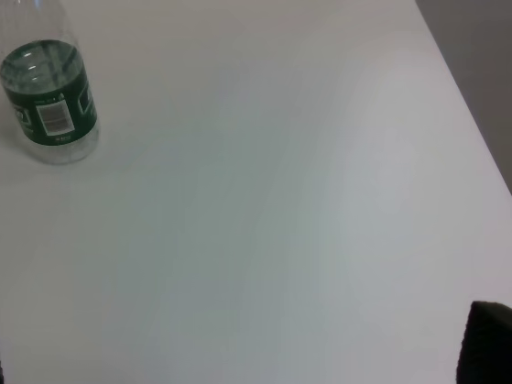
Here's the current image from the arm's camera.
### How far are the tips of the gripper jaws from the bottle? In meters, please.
0.322m

